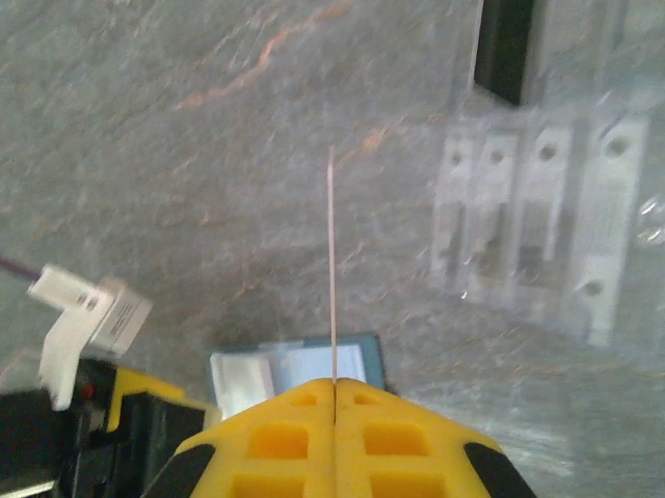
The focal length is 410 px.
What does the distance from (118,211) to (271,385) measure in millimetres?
224

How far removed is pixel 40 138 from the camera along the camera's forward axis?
1.397 feet

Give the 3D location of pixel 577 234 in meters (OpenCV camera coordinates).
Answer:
(0.142, -0.006, 0.237)

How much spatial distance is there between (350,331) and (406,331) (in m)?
0.042

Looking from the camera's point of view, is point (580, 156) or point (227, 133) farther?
point (227, 133)

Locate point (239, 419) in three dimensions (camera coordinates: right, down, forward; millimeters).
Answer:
(-17, 31, 71)

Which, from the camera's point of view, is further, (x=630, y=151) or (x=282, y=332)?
(x=282, y=332)

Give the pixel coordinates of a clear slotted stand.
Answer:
[530, 228]

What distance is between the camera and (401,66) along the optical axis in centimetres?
27.2

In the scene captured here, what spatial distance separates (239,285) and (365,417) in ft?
0.908

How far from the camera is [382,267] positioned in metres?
0.286

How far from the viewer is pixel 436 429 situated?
0.068 metres

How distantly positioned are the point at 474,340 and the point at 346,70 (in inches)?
8.11

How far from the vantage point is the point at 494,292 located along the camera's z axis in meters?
0.257

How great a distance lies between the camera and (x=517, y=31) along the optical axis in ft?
0.709

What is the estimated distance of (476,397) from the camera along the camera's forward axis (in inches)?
10.45

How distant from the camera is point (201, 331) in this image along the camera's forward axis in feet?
1.162

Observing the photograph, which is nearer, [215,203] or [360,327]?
[360,327]
